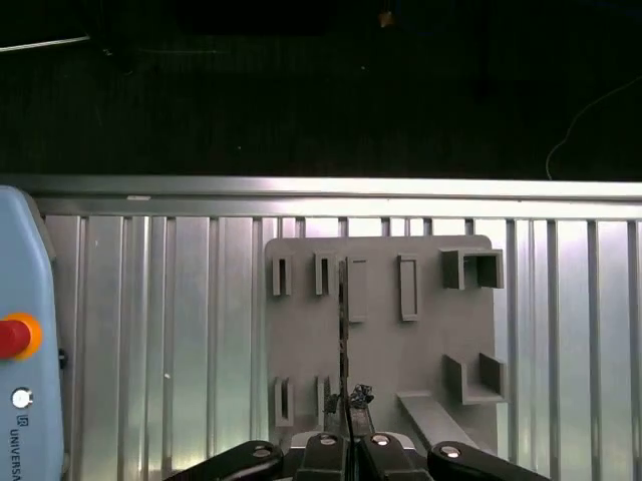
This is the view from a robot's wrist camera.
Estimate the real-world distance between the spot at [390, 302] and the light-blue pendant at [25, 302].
about 30.2 cm

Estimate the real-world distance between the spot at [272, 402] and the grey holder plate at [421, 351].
about 14.1 cm

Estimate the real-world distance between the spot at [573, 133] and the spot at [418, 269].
about 114.3 cm

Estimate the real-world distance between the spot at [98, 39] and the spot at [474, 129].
about 107.8 cm

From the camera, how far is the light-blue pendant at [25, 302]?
about 31.4 cm

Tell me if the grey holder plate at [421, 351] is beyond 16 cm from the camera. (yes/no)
yes

